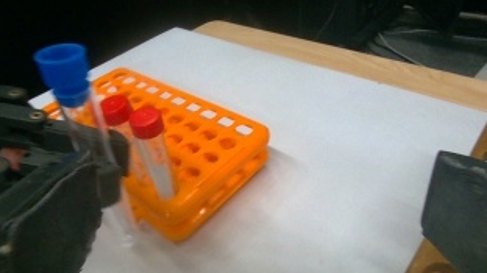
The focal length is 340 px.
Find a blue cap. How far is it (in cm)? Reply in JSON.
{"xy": [60, 58], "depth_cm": 12.1}
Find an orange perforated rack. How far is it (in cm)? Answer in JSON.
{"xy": [216, 139], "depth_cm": 29.7}
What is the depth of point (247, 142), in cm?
28.7
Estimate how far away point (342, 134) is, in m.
0.349
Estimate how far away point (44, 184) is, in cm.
6.5
